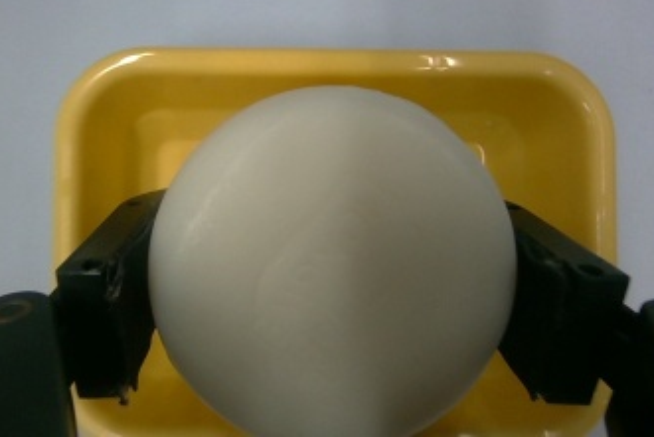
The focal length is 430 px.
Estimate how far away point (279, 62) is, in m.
0.098
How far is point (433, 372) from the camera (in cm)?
6.3
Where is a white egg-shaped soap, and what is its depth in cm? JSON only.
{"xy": [334, 263], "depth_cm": 6.0}
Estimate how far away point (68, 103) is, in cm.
9.9
